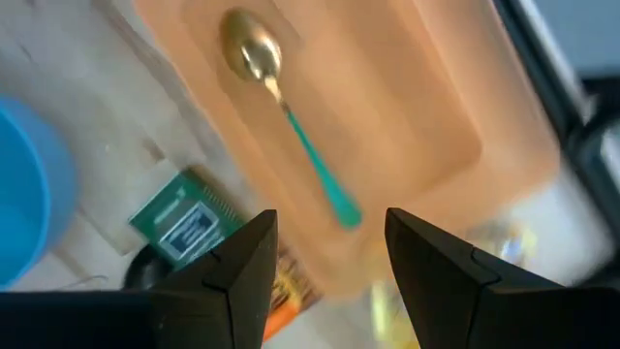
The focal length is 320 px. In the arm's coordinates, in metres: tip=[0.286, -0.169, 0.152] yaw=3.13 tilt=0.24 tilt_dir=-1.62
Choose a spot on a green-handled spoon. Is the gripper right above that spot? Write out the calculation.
Green-handled spoon: at (253, 53)
Spot straight below the gripper: (319, 171)
Error right in the picture ≈ -0.052 m
Error up in the picture ≈ 0.092 m
Picture right, in the arm's axes = (cos(yaw), sin(yaw)) = (cos(3.13), sin(3.13)) = (-1.000, 0.012)
Picture up, in the arm's axes = (-sin(yaw), cos(yaw)) = (-0.012, -1.000)
Move = error right * picture right + error up * picture up = -0.052 * (-1.000, 0.012) + 0.092 * (-0.012, -1.000) = (0.051, -0.093) m
Target = tip + move = (0.286, -0.169) + (0.051, -0.093) = (0.337, -0.262) m
Distance to move = sqrt(0.051^2 + (-0.093)^2) = 0.106 m
Lined up (within 0.02 m)? 0.106 >= 0.02, so no
